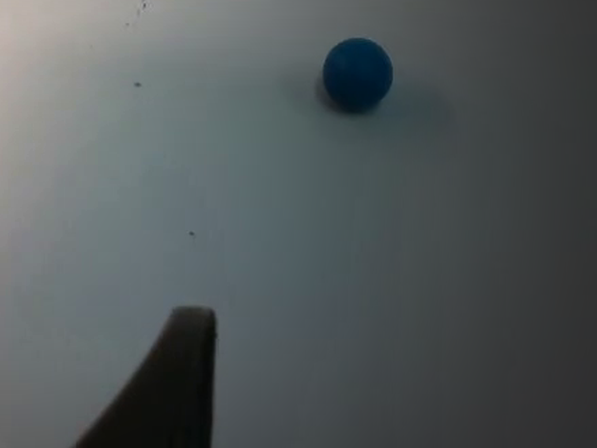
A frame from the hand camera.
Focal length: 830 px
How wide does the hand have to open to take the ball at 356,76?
Approximately 1.7 inches.

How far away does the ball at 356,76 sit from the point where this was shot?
Approximately 19.2 inches.

